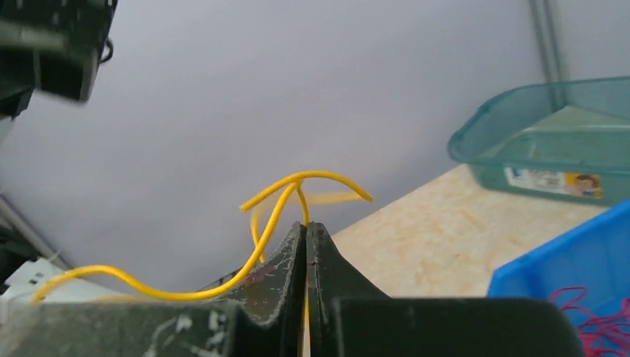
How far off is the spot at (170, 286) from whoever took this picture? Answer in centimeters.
79.2 cm or so.
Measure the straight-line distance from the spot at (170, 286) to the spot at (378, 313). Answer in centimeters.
I get 84.1 cm.
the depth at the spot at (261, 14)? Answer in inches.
25.3 in from the camera.
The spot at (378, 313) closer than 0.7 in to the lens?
No
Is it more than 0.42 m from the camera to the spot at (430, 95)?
Yes
